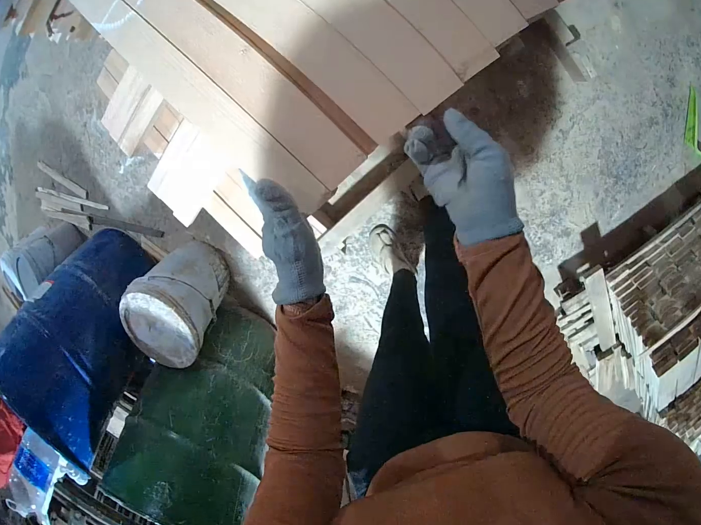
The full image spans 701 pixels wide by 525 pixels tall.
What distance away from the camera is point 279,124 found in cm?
24.4

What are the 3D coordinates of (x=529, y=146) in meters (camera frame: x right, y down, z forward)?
(0.529, -0.362, 0.782)

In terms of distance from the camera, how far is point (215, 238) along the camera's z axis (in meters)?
1.094

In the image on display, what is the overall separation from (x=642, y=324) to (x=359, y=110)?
3.547 ft

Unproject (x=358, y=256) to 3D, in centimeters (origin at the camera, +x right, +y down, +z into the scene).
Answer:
(2.8, -2.2, 107.3)

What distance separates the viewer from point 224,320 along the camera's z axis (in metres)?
1.113

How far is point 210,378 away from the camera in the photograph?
94.0cm

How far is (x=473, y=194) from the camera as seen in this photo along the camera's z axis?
0.231m

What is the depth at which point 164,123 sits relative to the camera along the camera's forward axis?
1.657ft

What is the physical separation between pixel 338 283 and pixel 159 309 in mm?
640

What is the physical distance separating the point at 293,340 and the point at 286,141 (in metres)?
0.178

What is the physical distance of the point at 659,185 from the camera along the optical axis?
0.758m

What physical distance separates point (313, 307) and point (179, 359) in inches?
34.15

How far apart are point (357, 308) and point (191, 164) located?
2.748 feet

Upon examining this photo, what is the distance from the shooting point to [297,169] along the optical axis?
266 millimetres

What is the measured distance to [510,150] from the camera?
79.3cm

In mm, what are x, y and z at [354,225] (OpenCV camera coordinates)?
(10, -109, 907)
